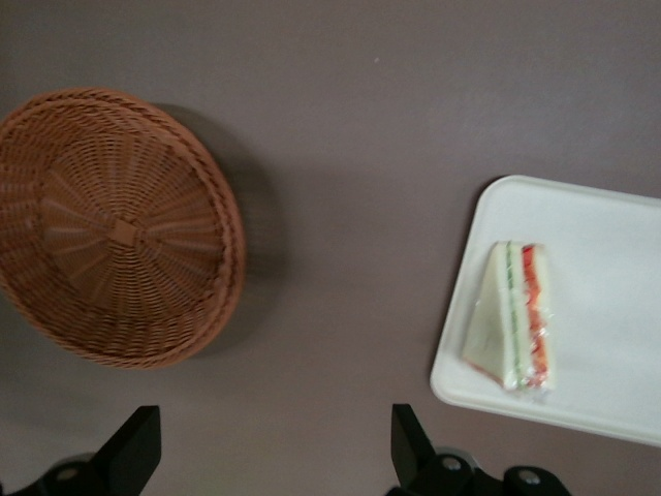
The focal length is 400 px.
So how far away from us is the sandwich at (x=512, y=314) in this picture?

roughly 366 mm

What's the depth of the tray at (x=609, y=238) in this frame?

roughly 403 mm

does the basket at (x=113, y=222) exceed 1100 mm in distance from the camera
True or false?

false

Depth to the spot at pixel (x=39, y=176), please.

roughly 435 mm

From the sandwich at (x=512, y=314), how far is the tray at (x=609, y=238)?

roughly 141 mm

If I'm looking through this camera, how far away is the spot at pixel (x=83, y=187)?

roughly 434 mm

Which is at a greater distance from the camera, the spot at pixel (x=369, y=134) or the spot at pixel (x=425, y=367)?

the spot at pixel (x=425, y=367)

